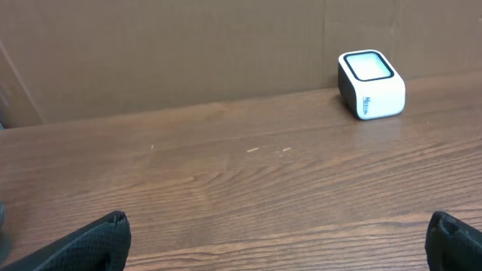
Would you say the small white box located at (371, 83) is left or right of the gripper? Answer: The small white box located at (371, 83)? right.
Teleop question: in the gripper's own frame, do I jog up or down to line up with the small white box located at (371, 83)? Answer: Move down.
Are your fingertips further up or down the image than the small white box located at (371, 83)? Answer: In the image, the fingertips appear further down.
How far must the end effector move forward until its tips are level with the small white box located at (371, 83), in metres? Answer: The small white box located at (371, 83): 0.392 metres.
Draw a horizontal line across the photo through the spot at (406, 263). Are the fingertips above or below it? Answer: In the photo, the fingertips are above the spot at (406, 263).
